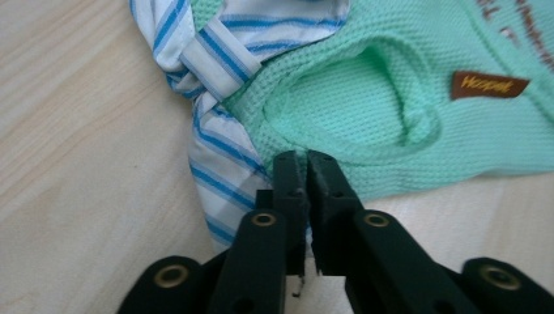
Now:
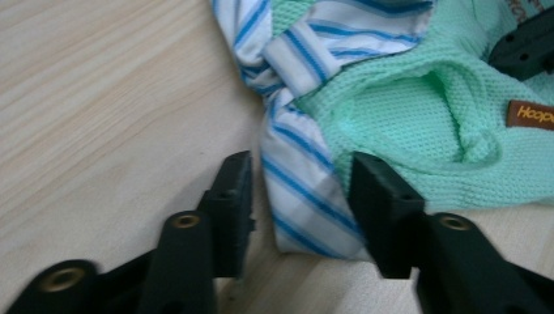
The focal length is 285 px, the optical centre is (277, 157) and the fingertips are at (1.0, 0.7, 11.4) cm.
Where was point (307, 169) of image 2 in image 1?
[238, 174]
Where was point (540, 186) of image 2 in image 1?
[478, 161]
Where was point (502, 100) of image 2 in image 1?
[446, 71]
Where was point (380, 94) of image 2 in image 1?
[318, 82]
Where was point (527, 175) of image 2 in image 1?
[466, 152]
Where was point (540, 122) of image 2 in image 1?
[483, 91]
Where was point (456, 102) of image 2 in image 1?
[399, 79]
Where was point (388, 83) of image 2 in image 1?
[322, 69]
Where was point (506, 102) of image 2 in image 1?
[451, 73]
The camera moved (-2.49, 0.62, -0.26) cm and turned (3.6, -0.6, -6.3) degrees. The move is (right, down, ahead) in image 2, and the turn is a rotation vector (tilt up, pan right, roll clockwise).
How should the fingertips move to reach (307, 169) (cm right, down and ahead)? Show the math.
Same point in image 1: (238, 174)
Lens distortion: small
Corrected for the turn = (238, 174) rotated by (-3.6, 0.6, 6.3) degrees = (238, 188)
Parallax in x = 238 − 307 = -69 px
Pixels from centre = 238 − 277 = -39 px
Depth = (focal length × move right − pixels from centre × move ahead) ÷ parallax = (285 × (-2.49) − (-39) × (-0.26)) ÷ (-69) = (-709.65 − 10.14) ÷ (-69) = -719.79 ÷ (-69) = 10.4 cm
Right of the camera = (x − centre x) × depth ÷ focal length = (307 − 277) × 10.4 ÷ 285 = 1.1 cm
Down from the camera = (y − centre y) × depth ÷ focal length = (169 − 157) × 10.4 ÷ 285 = 0.4 cm
Offset = (right, down, depth) − fingertips = (1.1, 0.4, 10.4) − (1.0, 0.7, 11.4) = (0.1, -0.3, -1.0) cm
Would closing now pinch that exact spot? yes
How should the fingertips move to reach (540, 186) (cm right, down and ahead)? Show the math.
Same point in image 1: (478, 161)
Lens distortion: small
Corrected for the turn = (478, 161) rotated by (-3.6, 0.6, 6.3) degrees = (481, 202)
Parallax in x = 481 − 540 = -59 px
Pixels from centre = 481 − 277 = 204 px
Depth = (focal length × move right − pixels from centre × move ahead) ÷ parallax = (285 × (-2.49) − 204 × (-0.26)) ÷ (-59) = (-709.65 − (-53.04)) ÷ (-59) = -656.61 ÷ (-59) = 11.1 cm
Right of the camera ≈ 10.4 cm
Down from the camera ≈ 1.2 cm
Offset = (right, down, depth) − fingertips = (10.4, 1.2, 11.1) − (1.0, 0.7, 11.4) = (9.4, 0.5, -0.3) cm
Would closing now pinch that exact spot? no
